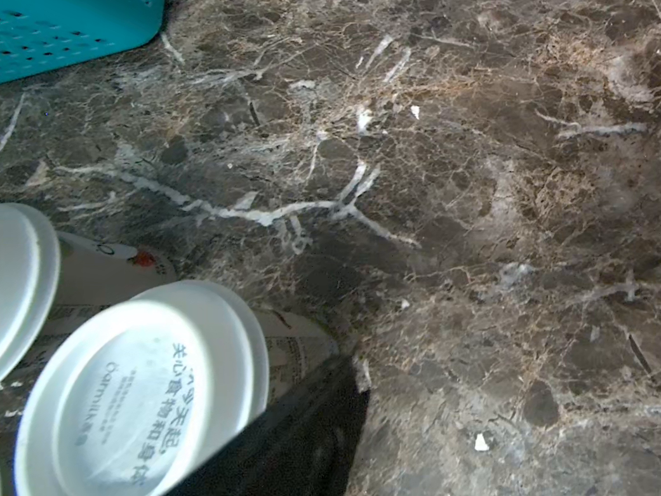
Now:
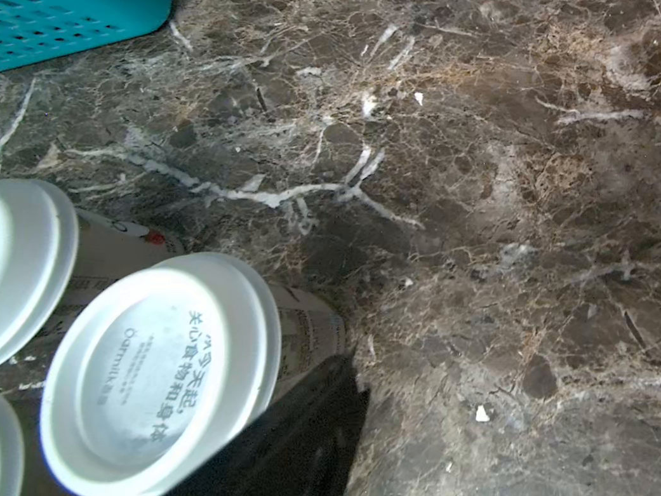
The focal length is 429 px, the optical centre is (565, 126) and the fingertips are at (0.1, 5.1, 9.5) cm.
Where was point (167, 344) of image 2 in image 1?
[150, 379]
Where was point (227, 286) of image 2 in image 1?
[212, 318]
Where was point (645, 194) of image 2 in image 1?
[649, 211]
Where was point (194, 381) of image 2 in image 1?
[177, 419]
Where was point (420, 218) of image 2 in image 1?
[416, 236]
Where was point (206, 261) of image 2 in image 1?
[191, 292]
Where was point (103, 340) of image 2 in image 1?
[85, 373]
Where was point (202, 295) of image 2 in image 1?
[185, 328]
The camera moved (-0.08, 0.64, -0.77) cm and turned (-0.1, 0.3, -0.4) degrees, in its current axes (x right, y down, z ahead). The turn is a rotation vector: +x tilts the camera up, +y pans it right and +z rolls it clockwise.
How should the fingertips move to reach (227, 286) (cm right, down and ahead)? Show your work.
In image 1: (212, 318)
Lens distortion: small
With the camera's turn undone = (212, 318) rotated by (0.1, -0.3, 0.4) degrees = (207, 315)
Shift in y = 315 - 286 = 29 px
Pixels from centre = 315 - 126 = 189 px
Depth = (focal length * move down - pixels from centre * move ahead) / shift = (429 * 0.64 - 189 * (-0.77)) / 29 = (274.56 - (-145.53)) / 29 = 420.09 / 29 = 14.5 cm
Right of the camera: about -11.5 cm
Down from the camera: about 5.0 cm
Offset = (right, down, depth) - fingertips = (-11.5, 5.0, 14.5) - (0.1, 5.1, 9.5) = (-11.6, -0.1, 5.0) cm
Would closing now pinch that exact spot? no
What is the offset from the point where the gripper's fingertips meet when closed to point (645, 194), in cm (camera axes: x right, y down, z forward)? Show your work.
In image 1: (649, 211)
Lens distortion: small, but non-square pixels can throw off triangulation
Estimated depth: about 22.4 cm
Right of the camera: about 4.2 cm
Down from the camera: about 3.3 cm
Offset = (right, down, depth) - fingertips = (4.2, 3.3, 22.4) - (0.1, 5.1, 9.5) = (4.1, -1.8, 12.9) cm
Would closing now pinch that exact spot? no
